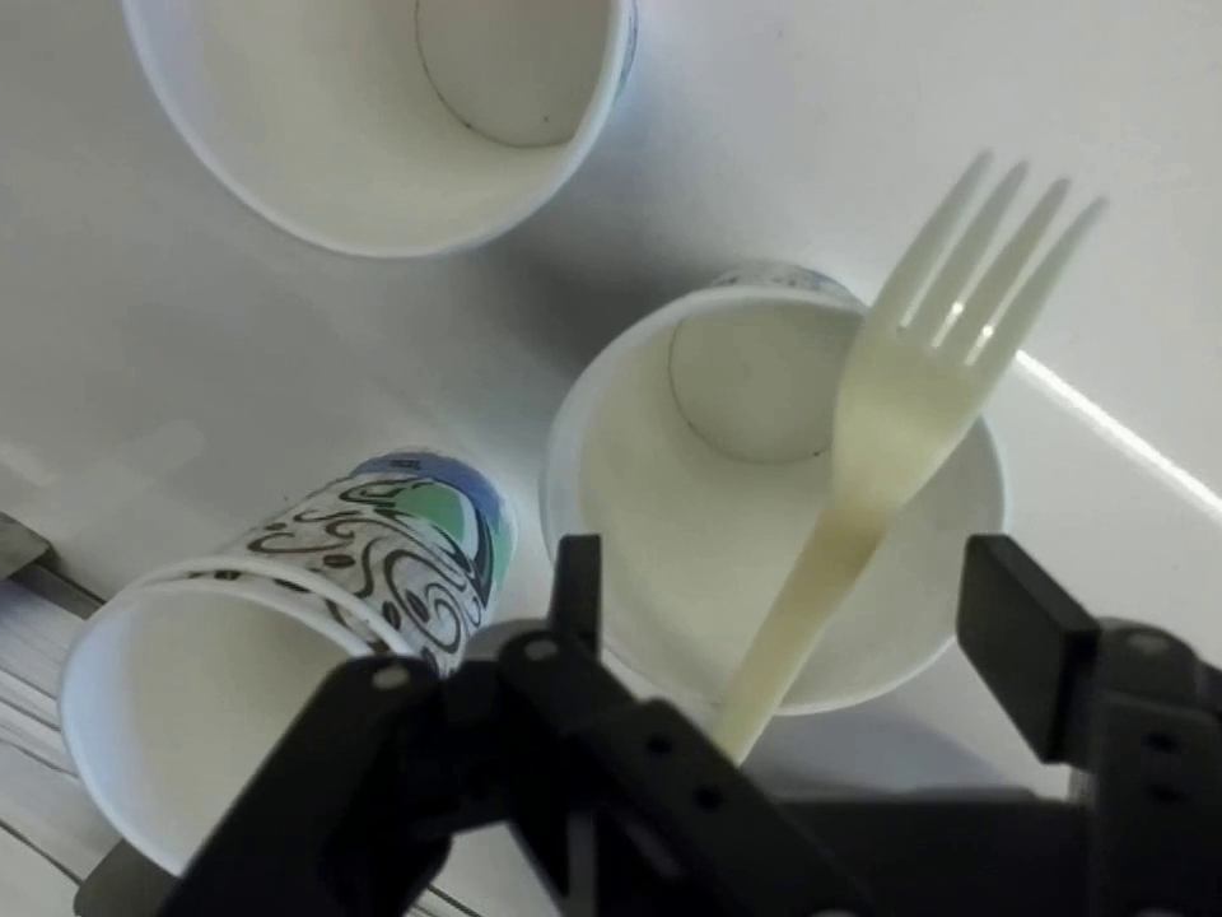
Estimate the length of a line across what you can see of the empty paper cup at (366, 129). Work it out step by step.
Real span ≈ 7.5 cm
Opposite edges: (177, 129), (601, 129)
Span in the image = 601 - 177 = 424 px
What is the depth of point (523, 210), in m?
0.16
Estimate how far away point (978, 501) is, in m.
0.17
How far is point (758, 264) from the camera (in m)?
0.27
